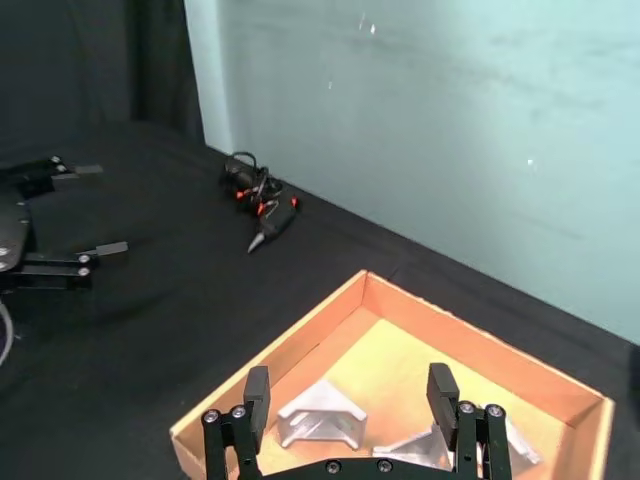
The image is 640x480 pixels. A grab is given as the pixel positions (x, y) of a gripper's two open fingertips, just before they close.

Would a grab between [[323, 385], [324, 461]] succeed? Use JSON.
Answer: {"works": true}

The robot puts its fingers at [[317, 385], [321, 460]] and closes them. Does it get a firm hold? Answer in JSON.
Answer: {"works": true}

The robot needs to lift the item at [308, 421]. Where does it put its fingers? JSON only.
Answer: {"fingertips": [[268, 423], [371, 449]]}

